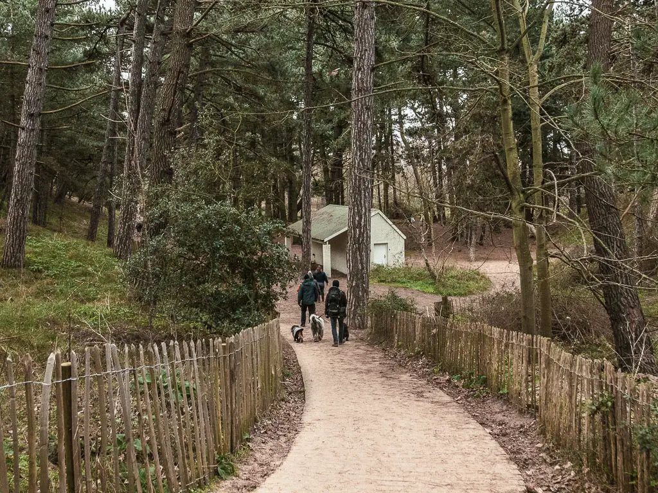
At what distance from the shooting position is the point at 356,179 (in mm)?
15656

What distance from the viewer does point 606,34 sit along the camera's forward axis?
1045cm

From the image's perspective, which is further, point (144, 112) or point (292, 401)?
point (144, 112)

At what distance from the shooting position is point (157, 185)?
11.9 metres

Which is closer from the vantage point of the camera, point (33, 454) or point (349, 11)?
point (33, 454)

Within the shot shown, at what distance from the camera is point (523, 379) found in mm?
7574

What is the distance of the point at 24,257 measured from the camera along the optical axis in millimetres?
14953

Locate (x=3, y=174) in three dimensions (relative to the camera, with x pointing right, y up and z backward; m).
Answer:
(-17.91, 3.94, -32.09)

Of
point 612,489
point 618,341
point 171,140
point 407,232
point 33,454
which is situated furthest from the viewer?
point 407,232

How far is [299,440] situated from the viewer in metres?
6.84

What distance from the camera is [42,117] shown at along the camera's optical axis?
26.8 m

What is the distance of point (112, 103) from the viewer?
25359 mm

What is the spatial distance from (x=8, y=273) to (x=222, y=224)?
21.4 ft

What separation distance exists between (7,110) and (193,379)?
1011 inches

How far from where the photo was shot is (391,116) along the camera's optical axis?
133ft

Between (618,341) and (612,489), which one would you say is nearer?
(612,489)

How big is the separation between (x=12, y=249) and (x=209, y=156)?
5206mm

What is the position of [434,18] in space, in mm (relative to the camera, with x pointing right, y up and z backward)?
(2374, 5148, -13180)

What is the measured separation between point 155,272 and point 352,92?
7958 millimetres

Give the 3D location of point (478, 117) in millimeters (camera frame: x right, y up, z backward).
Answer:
(4887, 4215, -19078)

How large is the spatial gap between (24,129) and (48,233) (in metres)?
10.2

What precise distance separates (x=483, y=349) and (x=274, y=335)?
3.25 metres

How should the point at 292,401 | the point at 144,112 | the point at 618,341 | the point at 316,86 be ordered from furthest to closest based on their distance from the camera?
the point at 316,86 > the point at 144,112 > the point at 618,341 > the point at 292,401
